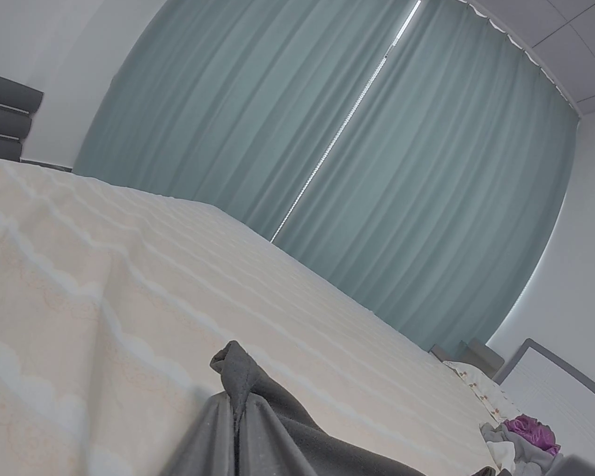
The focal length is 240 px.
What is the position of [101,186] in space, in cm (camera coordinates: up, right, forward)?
(11.2, -36.2, 36.4)

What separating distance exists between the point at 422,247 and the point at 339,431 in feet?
4.70

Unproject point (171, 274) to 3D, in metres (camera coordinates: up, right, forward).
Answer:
(-0.037, -0.136, 0.237)

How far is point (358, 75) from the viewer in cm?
136.2

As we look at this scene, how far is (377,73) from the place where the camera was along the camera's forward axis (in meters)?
1.36

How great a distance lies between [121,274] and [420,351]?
4.014ft

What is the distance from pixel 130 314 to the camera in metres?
0.14

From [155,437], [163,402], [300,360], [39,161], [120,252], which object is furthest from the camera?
[39,161]

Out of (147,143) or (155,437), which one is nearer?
(155,437)

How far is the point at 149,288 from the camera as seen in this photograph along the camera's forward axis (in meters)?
0.19

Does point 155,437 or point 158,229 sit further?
point 158,229

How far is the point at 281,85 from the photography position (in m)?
1.37

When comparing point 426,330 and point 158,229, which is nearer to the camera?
point 158,229

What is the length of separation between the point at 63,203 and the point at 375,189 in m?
1.40

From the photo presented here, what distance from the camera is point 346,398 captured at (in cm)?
23.0

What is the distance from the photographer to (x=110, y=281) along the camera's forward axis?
0.15 metres

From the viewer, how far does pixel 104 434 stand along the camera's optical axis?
0.195 feet

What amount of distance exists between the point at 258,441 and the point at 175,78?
191.4 centimetres

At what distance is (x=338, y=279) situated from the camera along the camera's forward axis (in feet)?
4.62

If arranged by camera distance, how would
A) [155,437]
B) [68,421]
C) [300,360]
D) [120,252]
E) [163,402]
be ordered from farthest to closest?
[300,360]
[120,252]
[163,402]
[155,437]
[68,421]

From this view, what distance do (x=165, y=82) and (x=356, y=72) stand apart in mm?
1226

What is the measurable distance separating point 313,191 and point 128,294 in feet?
4.22

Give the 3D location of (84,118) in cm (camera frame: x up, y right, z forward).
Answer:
(95.8, -146.9, 126.3)
